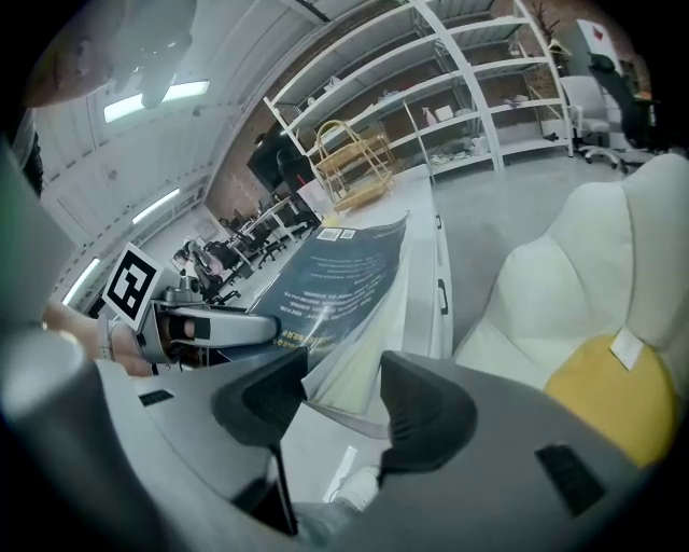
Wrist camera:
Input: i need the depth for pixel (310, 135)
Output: 208.4 centimeters
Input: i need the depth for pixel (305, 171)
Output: 188.5 centimeters
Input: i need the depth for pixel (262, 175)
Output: 282.7 centimeters
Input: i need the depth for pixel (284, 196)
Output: 329.6 centimeters
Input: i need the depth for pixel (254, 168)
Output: 274.7 centimeters
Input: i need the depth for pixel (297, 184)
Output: 185.5 centimeters
